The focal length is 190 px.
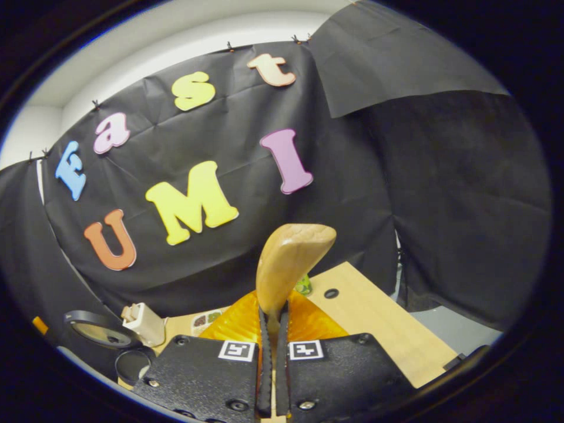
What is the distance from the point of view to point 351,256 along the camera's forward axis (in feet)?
3.033

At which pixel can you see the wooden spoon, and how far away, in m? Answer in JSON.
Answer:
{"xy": [290, 264], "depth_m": 0.090}

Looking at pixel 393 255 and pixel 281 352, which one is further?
pixel 393 255

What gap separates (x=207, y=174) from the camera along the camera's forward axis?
76.4 cm

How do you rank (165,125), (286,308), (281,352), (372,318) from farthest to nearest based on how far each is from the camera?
1. (165,125)
2. (372,318)
3. (286,308)
4. (281,352)

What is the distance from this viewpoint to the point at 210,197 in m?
0.774

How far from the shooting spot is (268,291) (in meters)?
0.098

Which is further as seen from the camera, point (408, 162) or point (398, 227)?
point (398, 227)

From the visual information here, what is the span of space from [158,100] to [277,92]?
61.0cm

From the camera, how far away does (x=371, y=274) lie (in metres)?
0.967

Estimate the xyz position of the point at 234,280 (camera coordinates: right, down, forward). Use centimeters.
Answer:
(-22.3, 37.2, 82.1)

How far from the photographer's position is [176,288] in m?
0.741

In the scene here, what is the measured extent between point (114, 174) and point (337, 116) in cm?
111.0

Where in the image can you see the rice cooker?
[105, 335]

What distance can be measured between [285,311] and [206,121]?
2.940 feet

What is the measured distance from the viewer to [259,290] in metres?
0.102

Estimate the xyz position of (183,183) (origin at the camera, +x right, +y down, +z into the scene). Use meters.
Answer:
(-0.432, -0.142, 0.741)

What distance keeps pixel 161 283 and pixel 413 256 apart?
1.326 metres

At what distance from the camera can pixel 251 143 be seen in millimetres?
788
